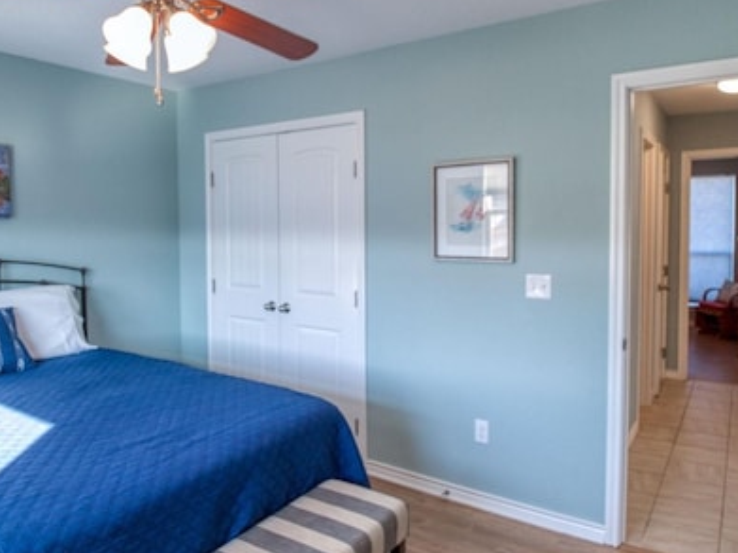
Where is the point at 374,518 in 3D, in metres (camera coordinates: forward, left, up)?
(2.10, -0.01, -0.85)

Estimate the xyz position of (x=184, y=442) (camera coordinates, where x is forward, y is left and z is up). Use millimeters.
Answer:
(1997, 649, -576)

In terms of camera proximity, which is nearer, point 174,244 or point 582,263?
point 582,263

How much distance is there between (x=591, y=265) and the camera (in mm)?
2811

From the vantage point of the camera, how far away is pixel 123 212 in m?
3.89

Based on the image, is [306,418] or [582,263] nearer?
[306,418]

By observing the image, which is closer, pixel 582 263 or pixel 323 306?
pixel 582 263

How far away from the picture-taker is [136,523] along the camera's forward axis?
5.31ft

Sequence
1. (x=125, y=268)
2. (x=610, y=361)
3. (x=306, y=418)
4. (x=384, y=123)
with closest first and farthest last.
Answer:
(x=306, y=418)
(x=610, y=361)
(x=384, y=123)
(x=125, y=268)

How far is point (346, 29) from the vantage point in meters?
2.92

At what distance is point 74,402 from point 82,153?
76.6 inches

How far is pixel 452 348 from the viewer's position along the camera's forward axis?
3217 mm

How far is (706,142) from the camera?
5572 mm

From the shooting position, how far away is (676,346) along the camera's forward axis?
232 inches

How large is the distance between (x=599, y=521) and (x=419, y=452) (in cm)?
95

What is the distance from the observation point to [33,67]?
129 inches

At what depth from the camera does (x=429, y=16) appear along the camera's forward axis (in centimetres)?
279

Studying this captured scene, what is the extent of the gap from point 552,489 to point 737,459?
1.67 meters

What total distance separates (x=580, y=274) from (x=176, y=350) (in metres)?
2.92

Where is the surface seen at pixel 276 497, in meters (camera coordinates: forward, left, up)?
(2.10, 0.34, -0.79)

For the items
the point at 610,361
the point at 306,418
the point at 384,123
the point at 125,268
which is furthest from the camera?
the point at 125,268

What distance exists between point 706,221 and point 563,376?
757 centimetres

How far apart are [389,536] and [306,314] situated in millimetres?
1801
